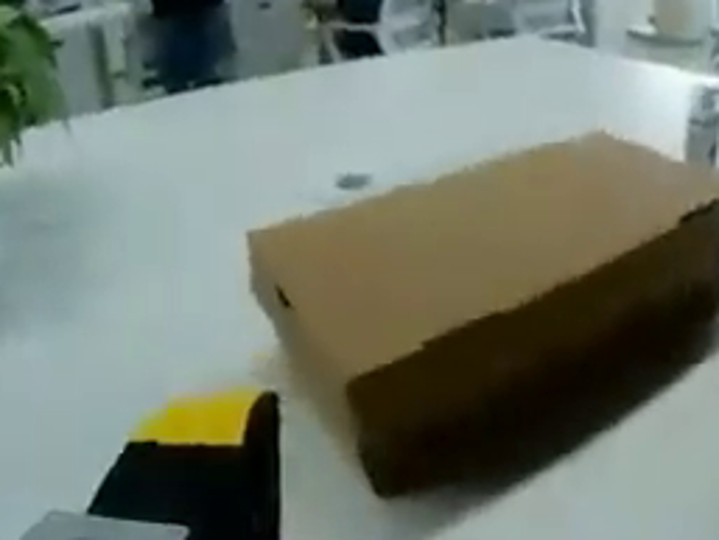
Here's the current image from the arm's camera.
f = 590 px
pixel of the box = 502,281
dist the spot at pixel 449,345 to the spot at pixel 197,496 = 201 mm
